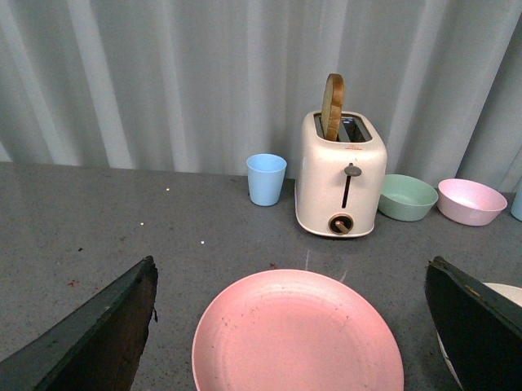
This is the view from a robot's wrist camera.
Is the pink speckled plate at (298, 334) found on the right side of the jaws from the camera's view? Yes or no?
Yes.
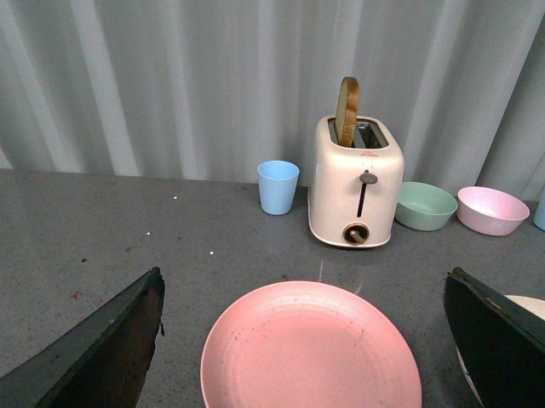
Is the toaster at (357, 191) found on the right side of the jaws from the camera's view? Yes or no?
Yes.
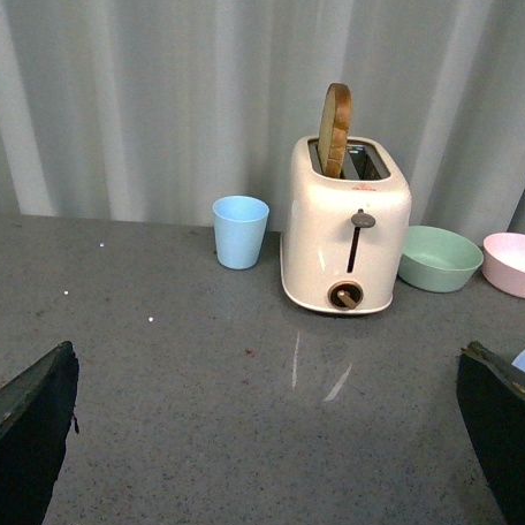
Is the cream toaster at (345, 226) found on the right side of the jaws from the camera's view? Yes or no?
Yes.
